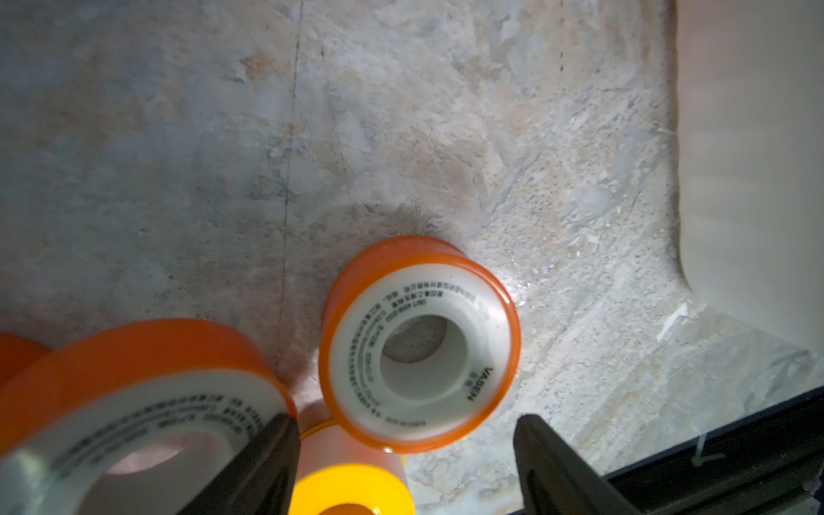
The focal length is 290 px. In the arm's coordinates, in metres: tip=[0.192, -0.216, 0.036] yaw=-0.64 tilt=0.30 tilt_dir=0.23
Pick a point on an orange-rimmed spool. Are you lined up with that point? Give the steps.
Orange-rimmed spool: pixel (407, 408)
Going straight down, the gripper lands at: (402, 404)
Gap right in the image: about 0.002 m
Gap up in the image: about -0.002 m
Image right, in the arm's axes = (cos(yaw), sin(yaw)) = (cos(-0.64), sin(-0.64)) = (0.802, -0.597)
Image up, in the arm's axes = (-sin(yaw), cos(yaw)) = (0.597, 0.802)
Move = gap right * image right + gap up * image up = 0.002 * (0.802, -0.597) + (-0.002) * (0.597, 0.802) = (0.000, -0.003) m
New position = tip + move = (0.192, -0.216) + (0.000, -0.003) = (0.192, -0.219) m
Distance to move = sqrt(0.000^2 + (-0.003)^2) = 0.003 m
Lined up (within 0.02 m)? 0.003 < 0.02, so yes
